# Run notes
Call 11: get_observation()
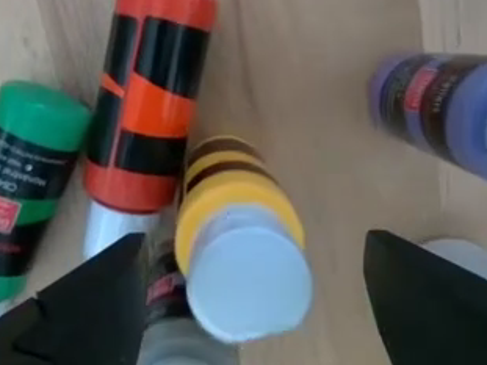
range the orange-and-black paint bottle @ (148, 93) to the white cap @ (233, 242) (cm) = 7.0
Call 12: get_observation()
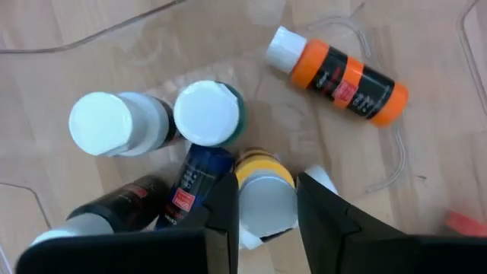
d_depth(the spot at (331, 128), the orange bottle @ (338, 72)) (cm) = 3.3
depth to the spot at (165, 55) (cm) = 18.9
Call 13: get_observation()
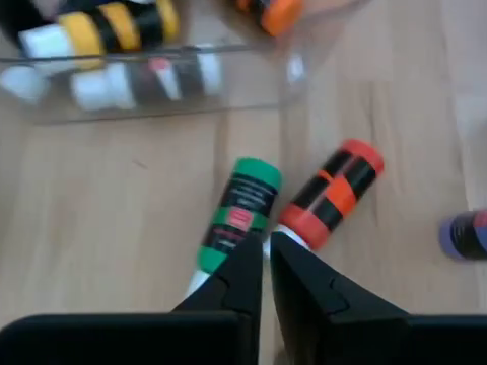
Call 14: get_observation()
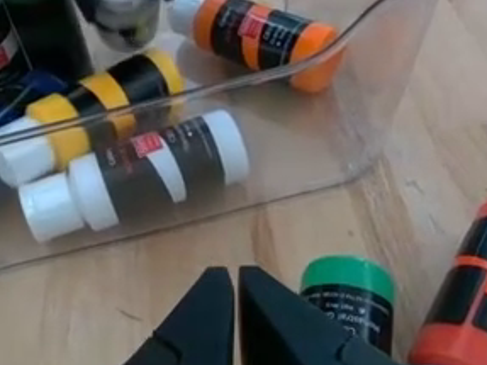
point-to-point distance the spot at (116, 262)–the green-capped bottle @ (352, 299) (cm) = 10.8
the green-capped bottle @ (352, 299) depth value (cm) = 19.5
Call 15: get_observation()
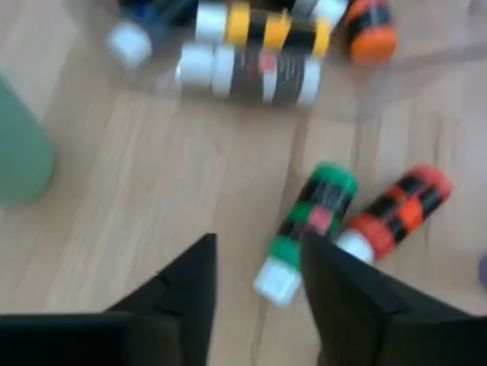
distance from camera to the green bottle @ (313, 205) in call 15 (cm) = 22.2
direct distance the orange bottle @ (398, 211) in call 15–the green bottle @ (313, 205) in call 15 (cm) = 6.0
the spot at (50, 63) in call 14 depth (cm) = 28.1
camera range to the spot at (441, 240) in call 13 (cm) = 23.4
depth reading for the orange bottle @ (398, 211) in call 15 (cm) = 22.9
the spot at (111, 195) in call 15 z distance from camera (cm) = 23.1
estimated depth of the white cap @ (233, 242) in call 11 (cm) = 10.6
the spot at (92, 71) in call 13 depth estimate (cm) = 22.2
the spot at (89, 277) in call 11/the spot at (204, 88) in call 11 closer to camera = spot at (89, 277) in call 11
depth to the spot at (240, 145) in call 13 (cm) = 25.0
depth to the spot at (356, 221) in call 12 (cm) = 6.5
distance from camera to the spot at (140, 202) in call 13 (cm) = 23.4
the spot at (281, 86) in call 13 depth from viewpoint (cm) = 26.6
